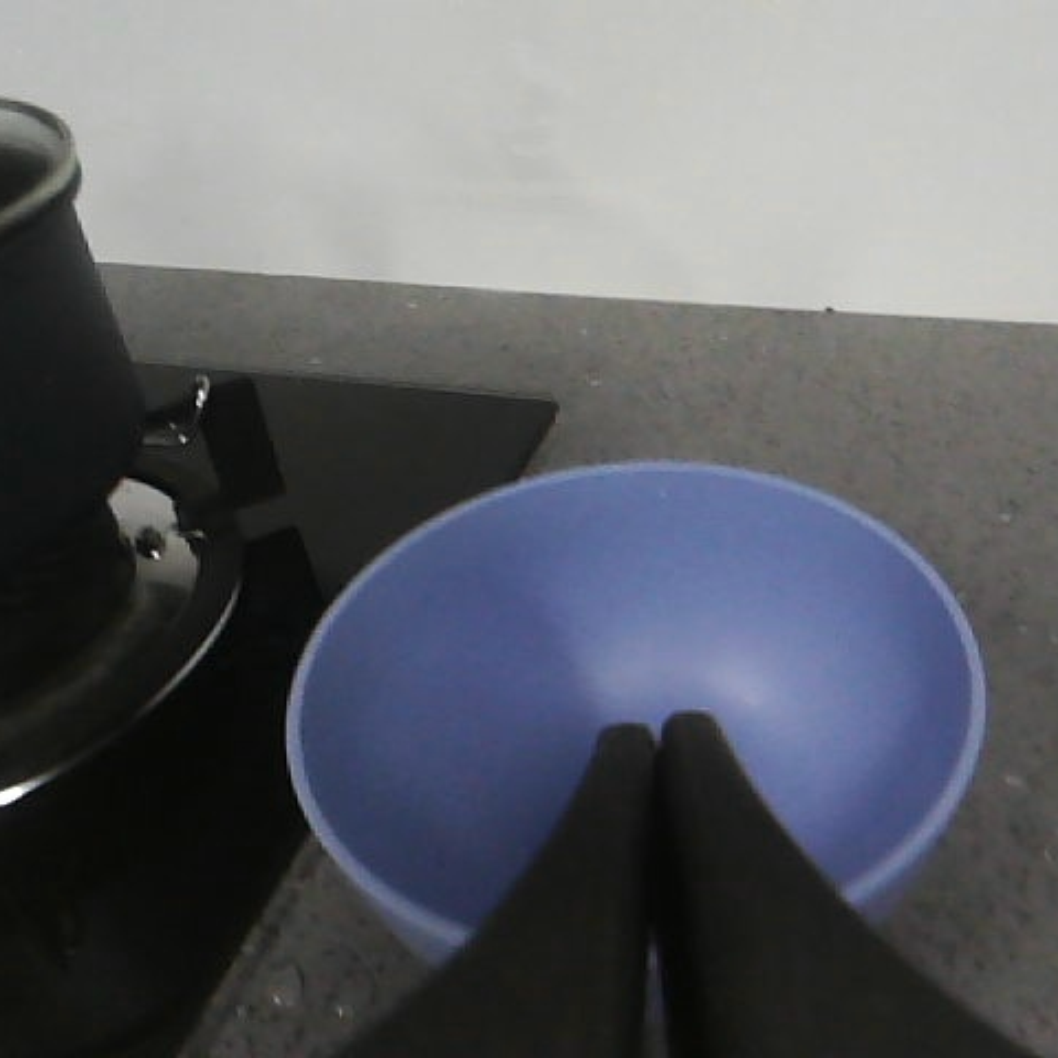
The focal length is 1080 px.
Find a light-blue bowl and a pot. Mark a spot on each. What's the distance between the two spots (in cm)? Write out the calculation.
Light-blue bowl: at (571, 605), depth ≈ 29.2 cm
Pot: at (47, 402), depth ≈ 28.0 cm
Gap across the image ≈ 14.4 cm
Depth gap = 29.2 − 28.0 = 1.2 cm
Total distance = √(gap across the image² + depth gap²) = √(14.4² + 1.2²) = 14.4 cm
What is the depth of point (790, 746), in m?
0.288
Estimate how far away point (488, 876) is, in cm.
25.1
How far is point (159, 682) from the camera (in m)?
0.324
